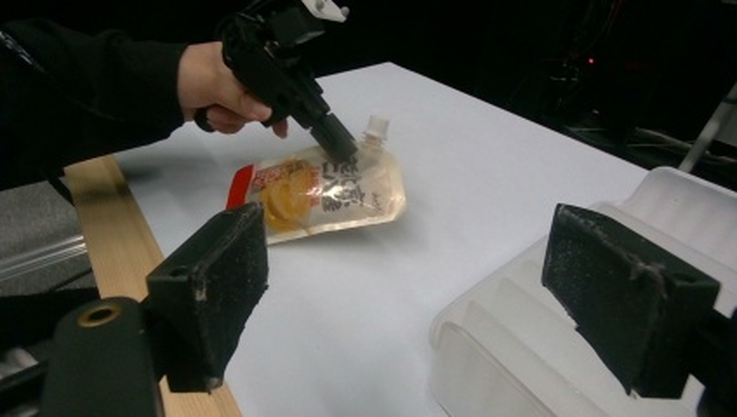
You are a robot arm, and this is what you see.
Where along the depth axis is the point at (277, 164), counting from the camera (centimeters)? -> Looks like 36.5 cm.
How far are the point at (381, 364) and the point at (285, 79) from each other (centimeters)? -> approx 22.3 cm
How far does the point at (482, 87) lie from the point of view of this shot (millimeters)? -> The point at (482, 87) sits about 1697 mm away.
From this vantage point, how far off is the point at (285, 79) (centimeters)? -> Close to 29.7 cm.
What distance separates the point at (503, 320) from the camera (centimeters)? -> The camera is 22.3 cm from the point at (503, 320).
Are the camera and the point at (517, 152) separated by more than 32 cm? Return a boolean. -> True
